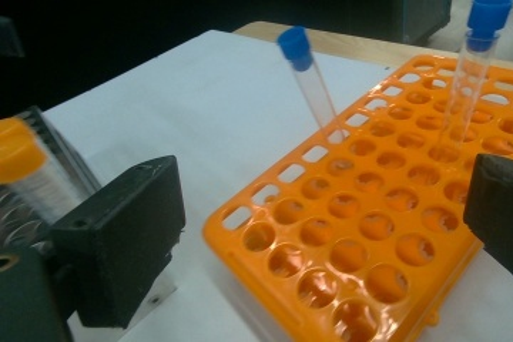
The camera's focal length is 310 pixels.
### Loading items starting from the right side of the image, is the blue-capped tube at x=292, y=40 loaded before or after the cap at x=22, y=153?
before

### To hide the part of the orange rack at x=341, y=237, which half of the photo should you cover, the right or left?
right

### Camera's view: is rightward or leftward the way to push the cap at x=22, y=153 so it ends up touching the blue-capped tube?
rightward

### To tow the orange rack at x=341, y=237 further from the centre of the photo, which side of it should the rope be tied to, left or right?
right

